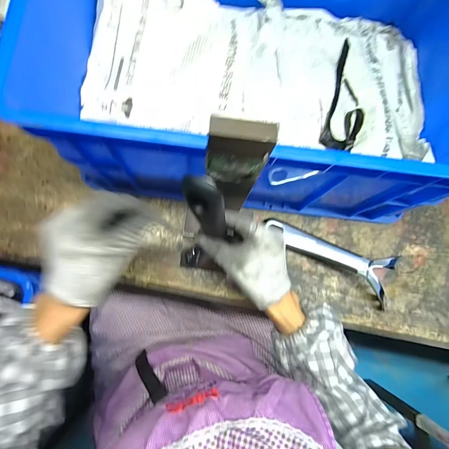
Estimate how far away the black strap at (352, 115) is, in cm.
43.5
